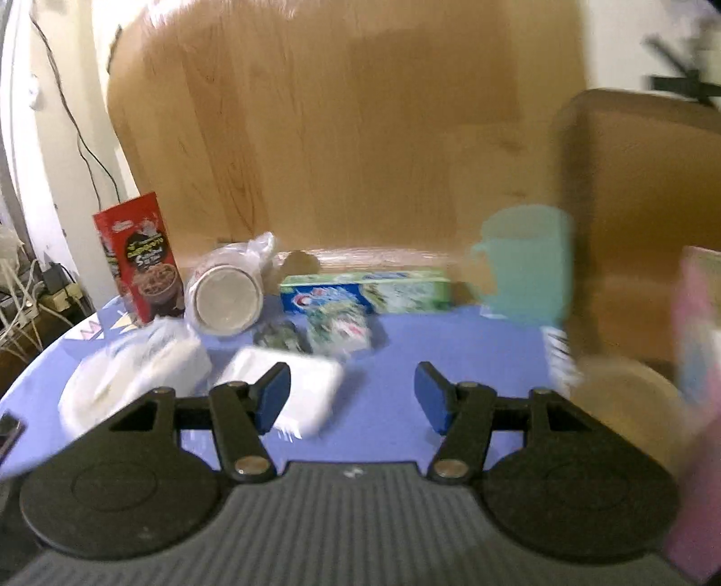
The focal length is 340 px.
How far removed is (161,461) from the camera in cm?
5.2

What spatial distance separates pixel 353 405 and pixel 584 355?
0.192m

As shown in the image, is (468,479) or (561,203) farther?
(561,203)

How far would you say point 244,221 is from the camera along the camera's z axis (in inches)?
15.96

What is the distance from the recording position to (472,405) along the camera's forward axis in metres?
0.080

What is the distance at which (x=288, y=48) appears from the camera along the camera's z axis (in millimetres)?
267

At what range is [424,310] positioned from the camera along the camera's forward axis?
0.321 metres

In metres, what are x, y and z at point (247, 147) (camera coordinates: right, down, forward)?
(-0.128, -0.168, 0.347)

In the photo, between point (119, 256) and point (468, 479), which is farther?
point (119, 256)

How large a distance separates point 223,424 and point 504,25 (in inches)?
12.66

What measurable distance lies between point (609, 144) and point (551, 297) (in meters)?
0.142

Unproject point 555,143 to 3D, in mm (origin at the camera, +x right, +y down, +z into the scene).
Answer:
(170, -129, 233)

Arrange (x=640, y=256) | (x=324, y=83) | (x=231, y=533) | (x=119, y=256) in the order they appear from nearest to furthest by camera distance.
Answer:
(x=231, y=533) < (x=640, y=256) < (x=324, y=83) < (x=119, y=256)

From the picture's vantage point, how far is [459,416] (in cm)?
7.6

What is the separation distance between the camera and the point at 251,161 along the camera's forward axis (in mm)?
355

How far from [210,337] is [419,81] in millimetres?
334

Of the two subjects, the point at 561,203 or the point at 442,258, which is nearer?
the point at 561,203

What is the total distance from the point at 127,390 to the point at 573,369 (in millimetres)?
354

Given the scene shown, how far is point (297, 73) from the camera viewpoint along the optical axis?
282 mm

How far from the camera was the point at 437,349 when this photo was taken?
10.89 inches

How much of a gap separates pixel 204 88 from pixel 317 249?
0.248 m

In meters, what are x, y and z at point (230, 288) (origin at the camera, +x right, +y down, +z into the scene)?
(-0.132, -0.005, 0.330)

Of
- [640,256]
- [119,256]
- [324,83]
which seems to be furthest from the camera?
[119,256]
